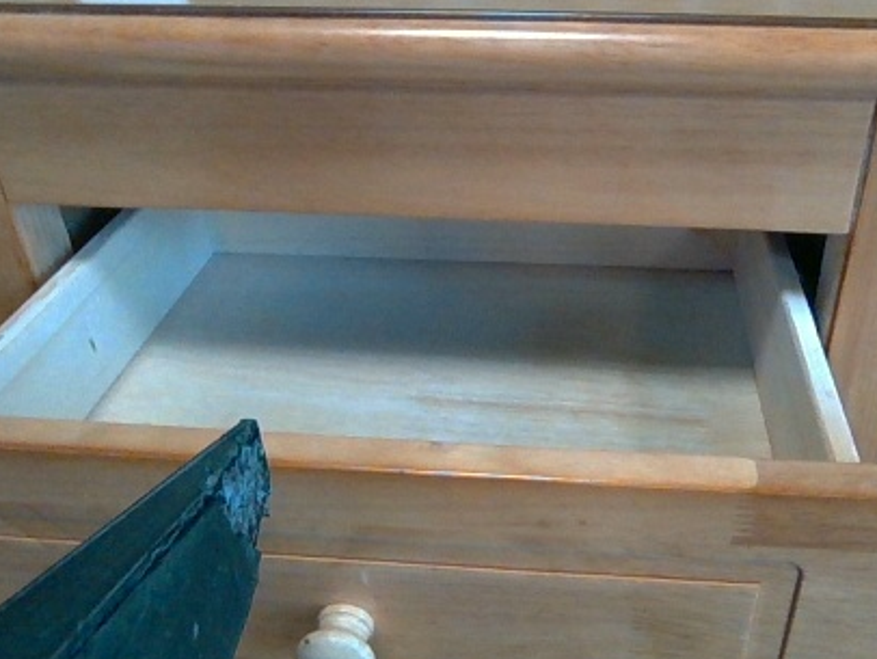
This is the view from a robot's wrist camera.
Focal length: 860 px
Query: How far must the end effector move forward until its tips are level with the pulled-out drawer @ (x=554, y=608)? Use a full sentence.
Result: The fingertips would come level with the pulled-out drawer @ (x=554, y=608) after a forward move of 10.7 cm.
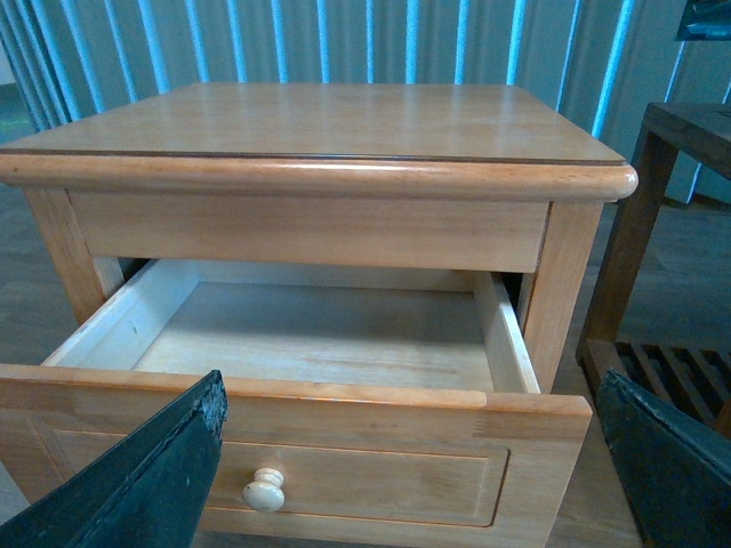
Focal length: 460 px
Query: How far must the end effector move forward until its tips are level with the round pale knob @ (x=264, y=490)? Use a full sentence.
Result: The fingertips would come level with the round pale knob @ (x=264, y=490) after a forward move of 9.7 cm.
